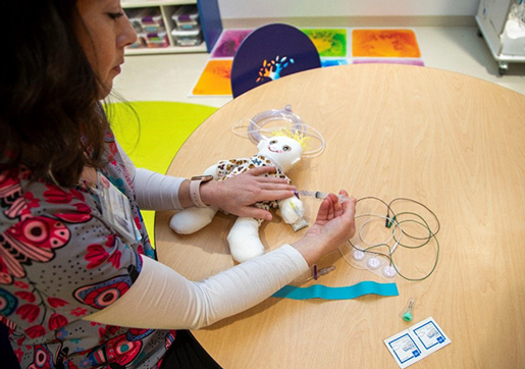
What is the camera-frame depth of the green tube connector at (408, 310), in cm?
69.2
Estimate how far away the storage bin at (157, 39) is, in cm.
309.4
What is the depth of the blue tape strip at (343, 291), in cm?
73.5
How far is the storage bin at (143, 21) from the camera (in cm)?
303.9
